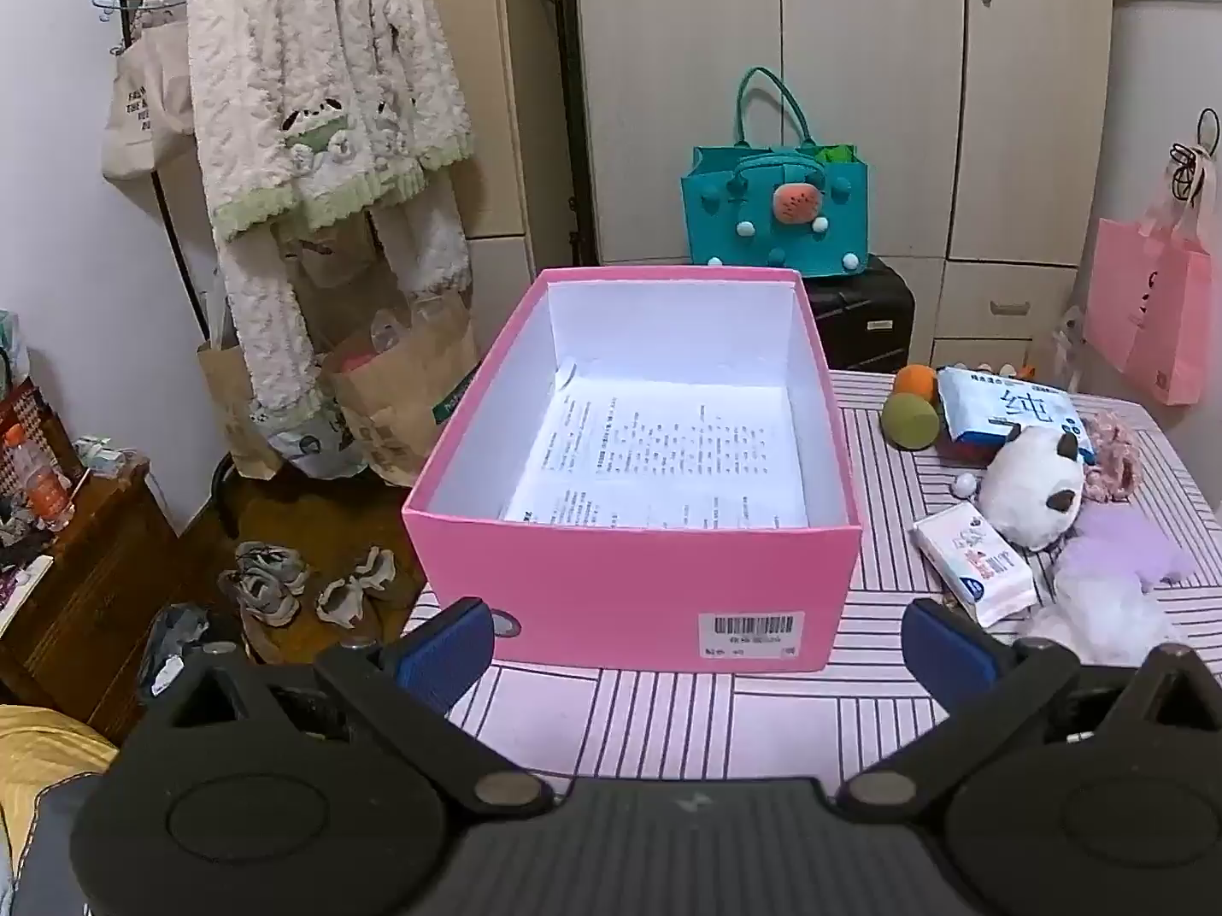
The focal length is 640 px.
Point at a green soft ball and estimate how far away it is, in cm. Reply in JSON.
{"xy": [908, 419], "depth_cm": 45.7}
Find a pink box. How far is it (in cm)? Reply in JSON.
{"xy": [638, 484], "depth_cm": 44.2}
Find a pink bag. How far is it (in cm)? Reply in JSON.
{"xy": [1146, 322], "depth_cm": 86.8}
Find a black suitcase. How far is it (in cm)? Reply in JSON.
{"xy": [866, 314], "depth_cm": 102.3}
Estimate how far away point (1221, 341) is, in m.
0.733
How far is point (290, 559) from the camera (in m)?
1.168
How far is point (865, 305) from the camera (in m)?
1.013
